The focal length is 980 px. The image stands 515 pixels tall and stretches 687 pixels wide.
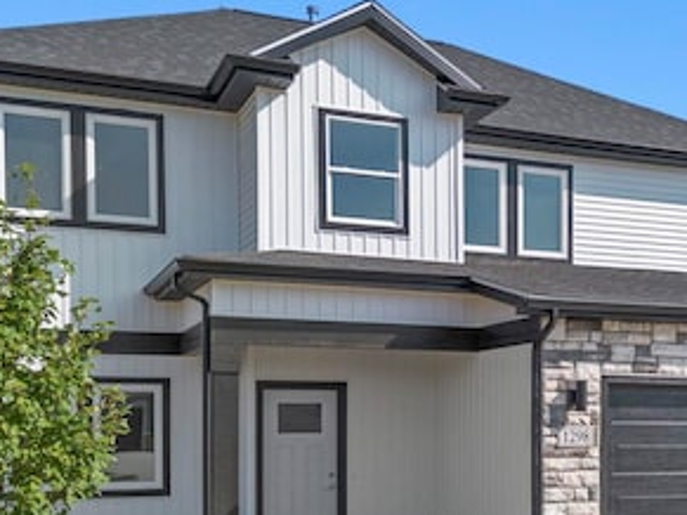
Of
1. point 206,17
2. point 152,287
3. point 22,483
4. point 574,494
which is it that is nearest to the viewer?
point 22,483

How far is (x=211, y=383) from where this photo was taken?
34.7 feet

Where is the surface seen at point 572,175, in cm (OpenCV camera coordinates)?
(341, -123, 1443)

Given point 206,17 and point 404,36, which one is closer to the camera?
point 404,36

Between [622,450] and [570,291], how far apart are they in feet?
6.06

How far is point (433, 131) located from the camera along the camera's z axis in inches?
509

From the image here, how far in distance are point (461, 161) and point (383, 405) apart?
3.39 m

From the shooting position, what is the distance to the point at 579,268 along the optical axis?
14.0m

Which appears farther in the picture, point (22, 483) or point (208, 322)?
point (208, 322)

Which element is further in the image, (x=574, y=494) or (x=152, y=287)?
(x=152, y=287)

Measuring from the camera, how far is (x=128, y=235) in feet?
41.7

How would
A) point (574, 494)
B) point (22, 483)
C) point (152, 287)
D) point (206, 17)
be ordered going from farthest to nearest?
1. point (206, 17)
2. point (152, 287)
3. point (574, 494)
4. point (22, 483)

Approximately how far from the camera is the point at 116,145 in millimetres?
12842

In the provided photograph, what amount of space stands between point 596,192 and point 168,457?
7.16 metres

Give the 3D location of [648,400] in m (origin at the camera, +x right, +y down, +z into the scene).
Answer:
(3.41, 1.61, 10.68)

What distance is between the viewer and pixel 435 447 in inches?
512

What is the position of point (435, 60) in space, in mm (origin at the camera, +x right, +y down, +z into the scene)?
(1197, -2548, 12780)

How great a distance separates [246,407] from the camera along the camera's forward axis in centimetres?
1256

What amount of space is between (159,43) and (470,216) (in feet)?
16.2

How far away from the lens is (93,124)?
12748 millimetres

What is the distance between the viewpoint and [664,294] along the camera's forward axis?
37.6 feet

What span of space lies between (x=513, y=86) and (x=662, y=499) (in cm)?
801

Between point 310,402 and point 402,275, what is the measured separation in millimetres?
2812
